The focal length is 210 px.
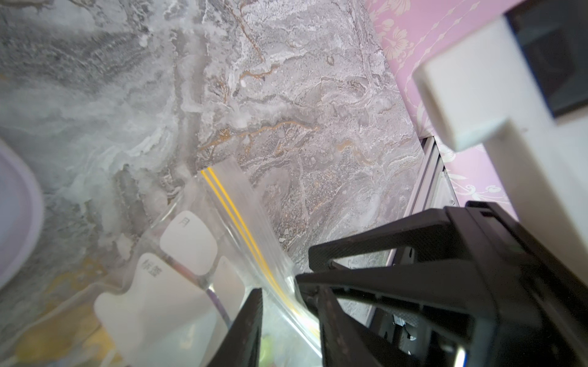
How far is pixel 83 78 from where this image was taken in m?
0.10

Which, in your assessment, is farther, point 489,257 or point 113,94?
point 113,94

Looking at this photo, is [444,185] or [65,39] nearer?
[65,39]

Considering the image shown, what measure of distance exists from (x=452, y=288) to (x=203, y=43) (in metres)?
0.18

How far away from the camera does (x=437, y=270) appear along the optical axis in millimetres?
78

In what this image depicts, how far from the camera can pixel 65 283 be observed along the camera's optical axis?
0.09 metres

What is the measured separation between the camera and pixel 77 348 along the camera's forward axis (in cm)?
8.5

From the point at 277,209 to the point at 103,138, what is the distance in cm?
11.2

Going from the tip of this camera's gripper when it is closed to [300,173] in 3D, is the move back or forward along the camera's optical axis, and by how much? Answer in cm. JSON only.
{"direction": "forward", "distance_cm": 9.0}

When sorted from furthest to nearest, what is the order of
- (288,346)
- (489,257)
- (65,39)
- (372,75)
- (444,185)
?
1. (444,185)
2. (372,75)
3. (288,346)
4. (65,39)
5. (489,257)

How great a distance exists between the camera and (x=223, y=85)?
14.9 centimetres

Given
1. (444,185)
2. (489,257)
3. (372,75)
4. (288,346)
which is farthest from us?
(444,185)

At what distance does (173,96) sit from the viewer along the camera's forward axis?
128 millimetres

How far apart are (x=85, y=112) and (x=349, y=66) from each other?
256mm

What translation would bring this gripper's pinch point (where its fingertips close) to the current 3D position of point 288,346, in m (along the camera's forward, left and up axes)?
(0.061, 0.002, -0.068)

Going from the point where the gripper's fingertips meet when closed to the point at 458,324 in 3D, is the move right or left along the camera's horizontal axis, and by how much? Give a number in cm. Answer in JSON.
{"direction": "right", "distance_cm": 5.3}

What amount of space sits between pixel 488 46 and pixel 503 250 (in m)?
0.07

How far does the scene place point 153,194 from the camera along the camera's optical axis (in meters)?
0.12

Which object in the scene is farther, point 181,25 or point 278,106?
point 278,106

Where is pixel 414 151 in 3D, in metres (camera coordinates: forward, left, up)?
(0.353, -0.210, 0.046)

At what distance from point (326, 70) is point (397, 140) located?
0.536ft

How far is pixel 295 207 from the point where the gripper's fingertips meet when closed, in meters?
0.09

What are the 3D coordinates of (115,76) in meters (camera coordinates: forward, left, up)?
(0.111, 0.095, 0.052)

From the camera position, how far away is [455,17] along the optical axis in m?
0.32

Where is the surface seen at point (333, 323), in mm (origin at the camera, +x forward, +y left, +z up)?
(72, -15, -47)

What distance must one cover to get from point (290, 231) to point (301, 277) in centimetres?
6.0

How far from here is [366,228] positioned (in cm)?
23.9
